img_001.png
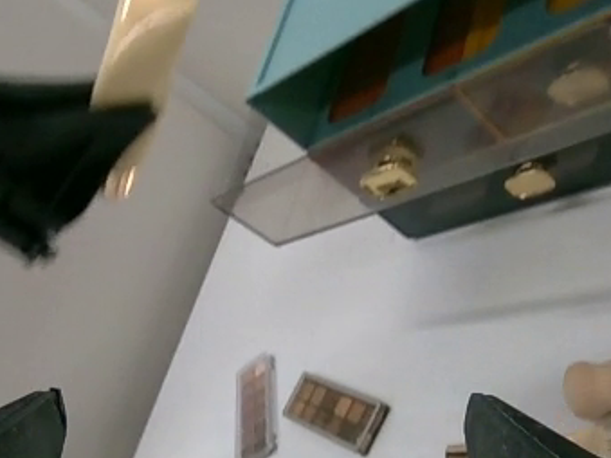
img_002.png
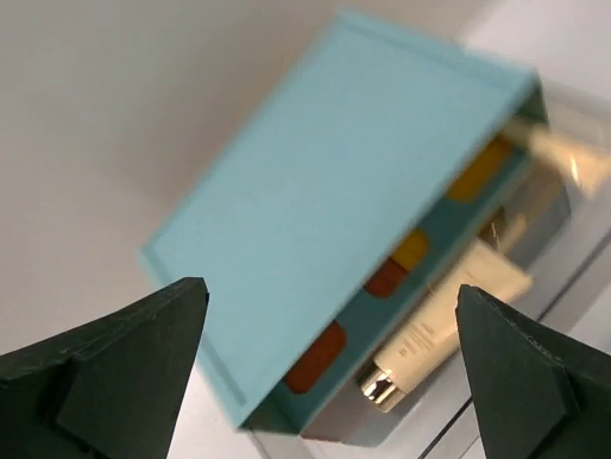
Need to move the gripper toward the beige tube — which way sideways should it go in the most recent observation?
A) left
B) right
B) right
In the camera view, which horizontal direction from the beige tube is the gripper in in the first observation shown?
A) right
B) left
A) right
